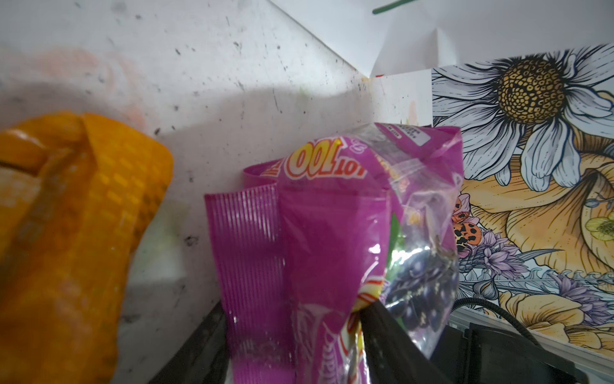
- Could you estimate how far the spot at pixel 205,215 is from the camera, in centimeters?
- Approx. 9.3 cm.
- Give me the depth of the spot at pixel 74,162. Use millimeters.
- Approx. 54 mm.
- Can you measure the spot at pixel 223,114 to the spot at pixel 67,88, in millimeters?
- Approx. 47 mm.
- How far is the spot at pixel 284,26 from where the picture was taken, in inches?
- Approx. 4.6 in.
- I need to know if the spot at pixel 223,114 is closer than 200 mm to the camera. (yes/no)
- Yes.
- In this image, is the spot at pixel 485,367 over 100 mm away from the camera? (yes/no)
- Yes.
